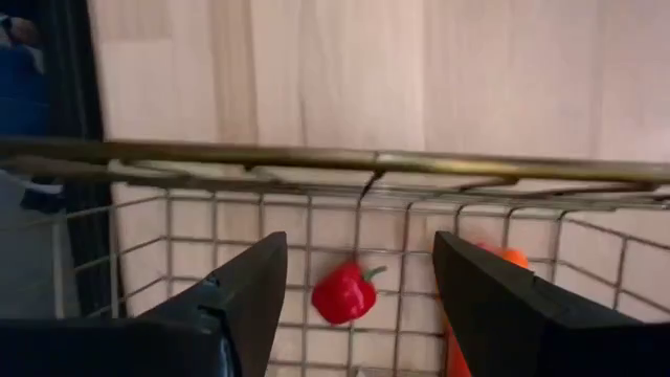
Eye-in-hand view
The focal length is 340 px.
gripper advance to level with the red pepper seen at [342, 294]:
66 mm
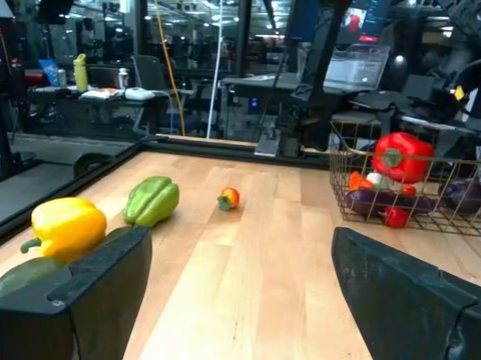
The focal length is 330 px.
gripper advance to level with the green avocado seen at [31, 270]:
164 mm
